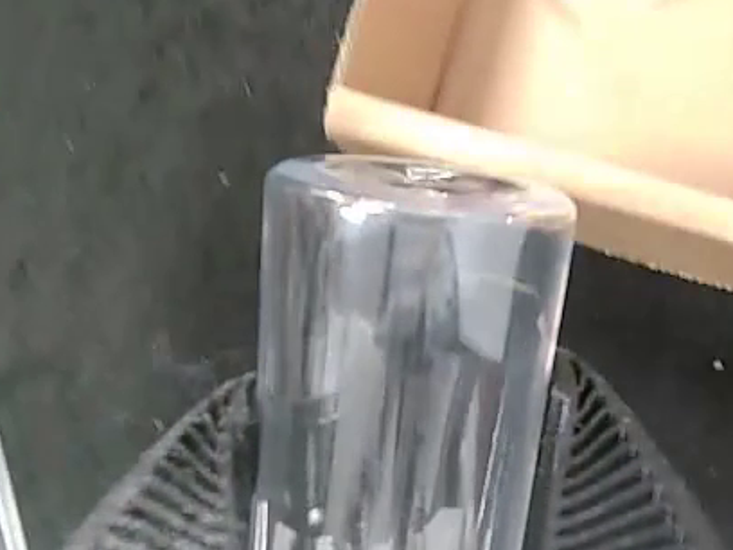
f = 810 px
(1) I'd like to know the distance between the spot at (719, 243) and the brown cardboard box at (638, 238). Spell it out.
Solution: one inch
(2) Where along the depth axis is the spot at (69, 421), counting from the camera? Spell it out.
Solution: nine inches
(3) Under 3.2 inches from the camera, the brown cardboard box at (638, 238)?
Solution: no
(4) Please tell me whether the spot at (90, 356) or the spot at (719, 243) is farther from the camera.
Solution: the spot at (90, 356)
